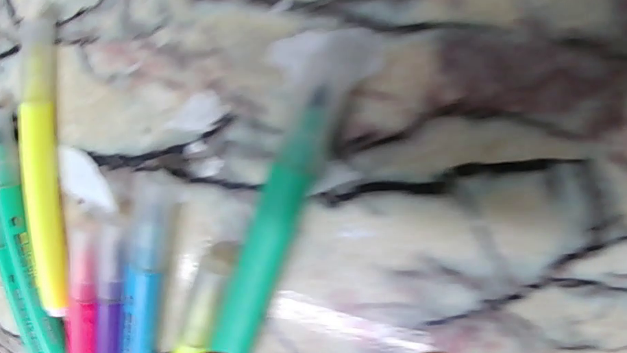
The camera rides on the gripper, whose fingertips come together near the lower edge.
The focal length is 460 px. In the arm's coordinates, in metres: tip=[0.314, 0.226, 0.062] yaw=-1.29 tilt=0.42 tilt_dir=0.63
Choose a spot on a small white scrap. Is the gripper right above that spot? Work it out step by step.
Small white scrap: at (86, 177)
Spot straight below the gripper: (363, 239)
Gap right in the picture: about -0.114 m
Gap up in the picture: about 0.016 m
Picture right, in the arm's axes = (cos(yaw), sin(yaw)) = (cos(-1.29), sin(-1.29)) = (0.277, -0.961)
Picture up, in the arm's axes = (-sin(yaw), cos(yaw)) = (0.961, 0.277)
Move = gap right * picture right + gap up * picture up = -0.114 * (0.277, -0.961) + 0.016 * (0.961, 0.277) = (-0.016, 0.114) m
Target = tip + move = (0.314, 0.226) + (-0.016, 0.114) = (0.298, 0.340) m
Distance to move = sqrt((-0.016)^2 + 0.114^2) = 0.115 m
Lined up (within 0.02 m)? 0.115 >= 0.02, so no
